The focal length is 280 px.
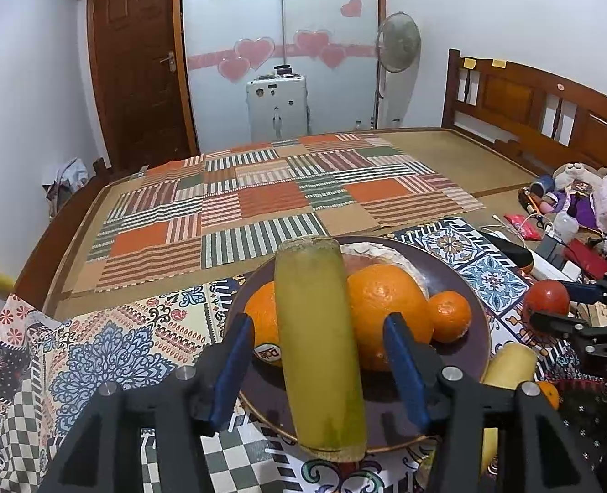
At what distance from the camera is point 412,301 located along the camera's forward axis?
14.2 cm

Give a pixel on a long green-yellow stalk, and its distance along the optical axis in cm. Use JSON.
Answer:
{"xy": [317, 346], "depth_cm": 11.9}

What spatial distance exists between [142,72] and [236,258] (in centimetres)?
233.4

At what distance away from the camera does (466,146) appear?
119.0 cm

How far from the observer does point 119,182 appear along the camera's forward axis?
1019 mm

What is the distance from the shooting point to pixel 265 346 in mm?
154

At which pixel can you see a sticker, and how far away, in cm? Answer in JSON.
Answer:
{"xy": [267, 352], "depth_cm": 15.5}

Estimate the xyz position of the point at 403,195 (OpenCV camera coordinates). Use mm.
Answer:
(285, -146, 761)

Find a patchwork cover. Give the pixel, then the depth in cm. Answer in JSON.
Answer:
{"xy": [274, 195], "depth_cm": 79.1}

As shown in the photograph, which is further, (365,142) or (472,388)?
(365,142)

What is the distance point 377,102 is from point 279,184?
1428 millimetres

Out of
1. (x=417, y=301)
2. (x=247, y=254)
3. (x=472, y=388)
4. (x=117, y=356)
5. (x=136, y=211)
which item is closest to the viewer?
(x=472, y=388)

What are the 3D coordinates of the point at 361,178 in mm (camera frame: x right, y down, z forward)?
(181, -215, 857)

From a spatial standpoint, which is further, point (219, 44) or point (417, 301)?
point (219, 44)

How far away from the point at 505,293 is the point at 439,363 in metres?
0.212

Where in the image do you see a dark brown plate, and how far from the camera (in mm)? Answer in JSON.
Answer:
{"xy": [479, 319], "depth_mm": 174}

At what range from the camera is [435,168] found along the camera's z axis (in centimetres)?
92.8

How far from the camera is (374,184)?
2.693 feet

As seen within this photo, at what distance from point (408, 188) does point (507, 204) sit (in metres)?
0.346

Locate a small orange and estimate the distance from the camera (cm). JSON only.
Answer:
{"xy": [450, 316], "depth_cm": 16.3}

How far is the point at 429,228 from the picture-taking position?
312 mm

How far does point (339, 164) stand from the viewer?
3.129ft

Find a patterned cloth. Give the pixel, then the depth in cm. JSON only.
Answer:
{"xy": [105, 360], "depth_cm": 19.3}
